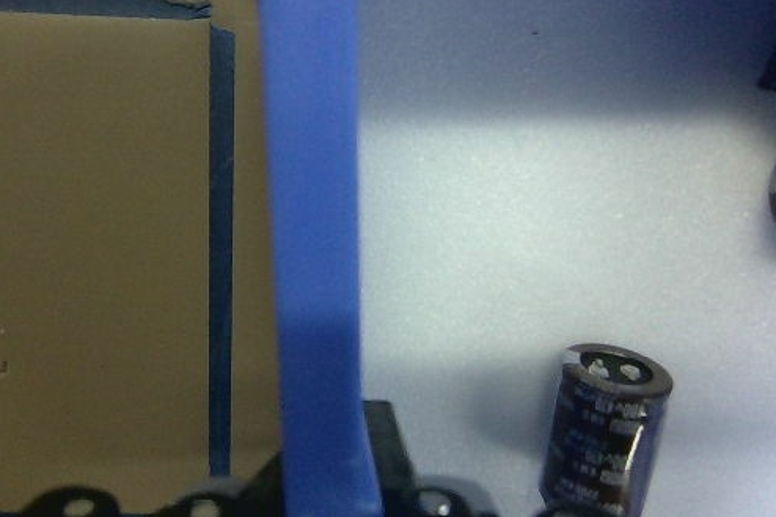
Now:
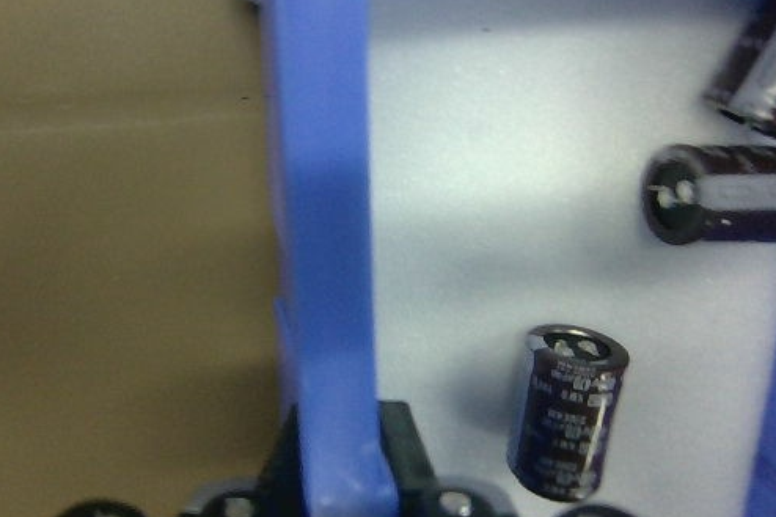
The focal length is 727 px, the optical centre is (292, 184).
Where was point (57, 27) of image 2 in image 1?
out of view
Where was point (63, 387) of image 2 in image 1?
out of view
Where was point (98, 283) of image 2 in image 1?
out of view
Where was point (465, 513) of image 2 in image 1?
on the gripper
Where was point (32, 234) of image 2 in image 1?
out of view
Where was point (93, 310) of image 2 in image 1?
out of view
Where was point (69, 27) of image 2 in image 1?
out of view
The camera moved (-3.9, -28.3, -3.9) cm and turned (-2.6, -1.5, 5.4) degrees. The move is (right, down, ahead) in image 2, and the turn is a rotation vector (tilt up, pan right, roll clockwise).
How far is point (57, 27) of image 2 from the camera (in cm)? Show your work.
Same point in image 1: out of view, so can't triangulate
Depth by eye ~ 23.4 cm
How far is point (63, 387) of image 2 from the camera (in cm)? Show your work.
Same point in image 1: out of view, so can't triangulate
Depth by eye ~ 27.5 cm
